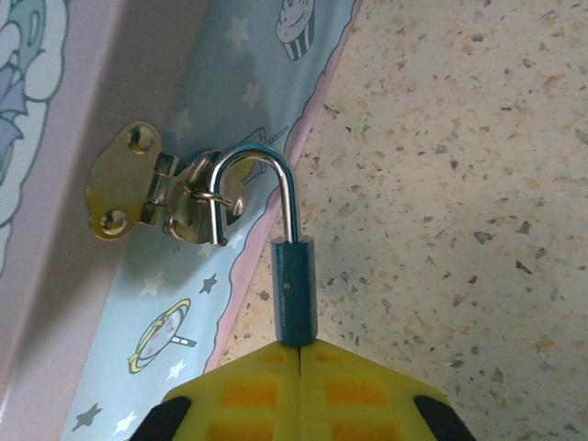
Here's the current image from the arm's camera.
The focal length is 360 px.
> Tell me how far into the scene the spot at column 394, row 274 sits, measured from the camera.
About 10.6 cm.
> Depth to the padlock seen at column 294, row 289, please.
8.5 cm, roughly.
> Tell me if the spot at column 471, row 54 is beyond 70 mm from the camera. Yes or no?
Yes.
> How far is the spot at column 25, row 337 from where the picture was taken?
Roughly 6.1 cm from the viewpoint.
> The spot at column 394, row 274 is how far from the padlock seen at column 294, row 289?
It's about 3.6 cm.
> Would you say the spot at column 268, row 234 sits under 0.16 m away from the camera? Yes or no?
Yes.
